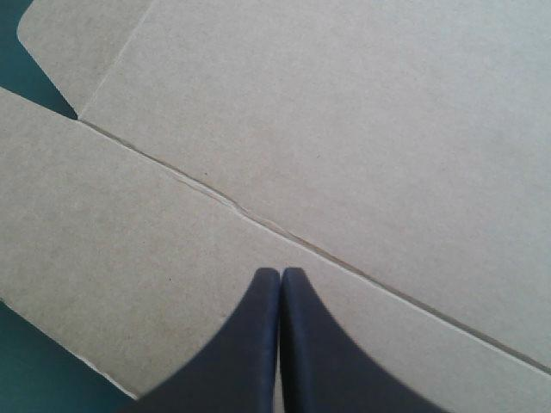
**Question:** I want to know how far the surface at (309,301) is from the board near (345,130).
[1] 10.2 cm
[2] 17.6 cm
**Answer:** 2

**Question:** Estimate depth: the surface at (410,139).
[1] 7.5 cm
[2] 11.2 cm
[3] 25.1 cm
[4] 16.8 cm
**Answer:** 3

**Question:** How far away does the board near (345,130) sit from the point where this was shot?
[1] 82.1 cm
[2] 25.9 cm
[3] 146.1 cm
[4] 46.1 cm
**Answer:** 2

**Question:** Is the surface at (244,351) or the surface at (242,132) the nearer one?
[1] the surface at (242,132)
[2] the surface at (244,351)
**Answer:** 2

**Question:** Depth reading at the surface at (309,301)?
[1] 17.0 cm
[2] 9.7 cm
[3] 29.8 cm
[4] 52.1 cm
**Answer:** 2

